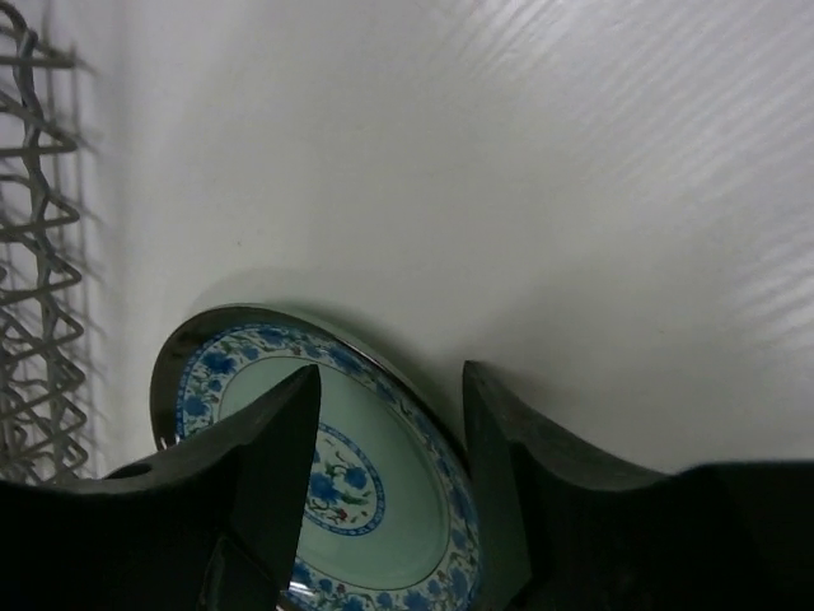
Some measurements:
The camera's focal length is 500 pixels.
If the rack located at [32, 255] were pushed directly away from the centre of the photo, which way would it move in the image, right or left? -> left
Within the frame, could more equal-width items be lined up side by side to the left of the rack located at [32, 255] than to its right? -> no
